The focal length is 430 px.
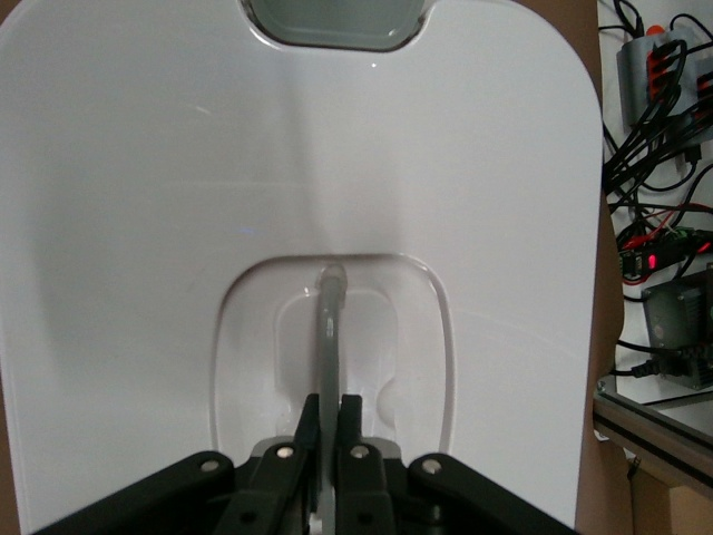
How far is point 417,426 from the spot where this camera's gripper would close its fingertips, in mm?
37

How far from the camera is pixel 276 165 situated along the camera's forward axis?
0.502 feet

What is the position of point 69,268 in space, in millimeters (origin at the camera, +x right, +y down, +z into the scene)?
(-100, -1, 147)

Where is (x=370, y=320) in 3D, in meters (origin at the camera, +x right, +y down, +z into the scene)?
(0.004, 0.019, 0.169)

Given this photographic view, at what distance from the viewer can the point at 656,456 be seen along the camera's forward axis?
1.373 ft

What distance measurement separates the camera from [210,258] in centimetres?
15.5

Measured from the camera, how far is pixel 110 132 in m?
0.142

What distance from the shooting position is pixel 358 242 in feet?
0.536

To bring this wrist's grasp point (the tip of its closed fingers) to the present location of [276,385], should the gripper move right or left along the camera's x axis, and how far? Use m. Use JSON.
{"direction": "left", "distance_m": 0.022}

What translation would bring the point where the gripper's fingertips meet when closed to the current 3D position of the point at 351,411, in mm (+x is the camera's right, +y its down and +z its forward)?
(7, -15, -18)

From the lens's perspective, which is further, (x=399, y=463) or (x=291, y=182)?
(x=291, y=182)

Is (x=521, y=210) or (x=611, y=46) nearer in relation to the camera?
(x=521, y=210)

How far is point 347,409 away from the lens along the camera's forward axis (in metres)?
0.147

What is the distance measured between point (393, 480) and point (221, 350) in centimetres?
8.3

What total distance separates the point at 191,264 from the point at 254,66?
0.236 ft

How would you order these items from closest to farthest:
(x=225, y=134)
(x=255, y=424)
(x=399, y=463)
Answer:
1. (x=399, y=463)
2. (x=225, y=134)
3. (x=255, y=424)

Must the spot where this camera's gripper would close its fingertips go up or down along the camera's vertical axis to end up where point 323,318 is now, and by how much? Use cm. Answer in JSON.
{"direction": "up", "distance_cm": 4.6}

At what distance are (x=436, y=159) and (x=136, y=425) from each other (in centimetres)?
15.0

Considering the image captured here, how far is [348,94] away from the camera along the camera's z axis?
0.153 m

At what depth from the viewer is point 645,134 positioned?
48.9 centimetres

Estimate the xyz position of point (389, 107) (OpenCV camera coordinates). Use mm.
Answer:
(11, -60, 157)

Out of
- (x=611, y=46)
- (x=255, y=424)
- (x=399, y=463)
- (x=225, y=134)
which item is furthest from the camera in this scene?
(x=611, y=46)

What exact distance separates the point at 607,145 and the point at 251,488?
1.854 feet

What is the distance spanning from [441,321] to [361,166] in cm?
6.9

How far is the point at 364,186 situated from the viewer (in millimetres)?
160

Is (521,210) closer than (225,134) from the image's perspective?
No

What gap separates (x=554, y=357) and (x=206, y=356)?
0.469 feet
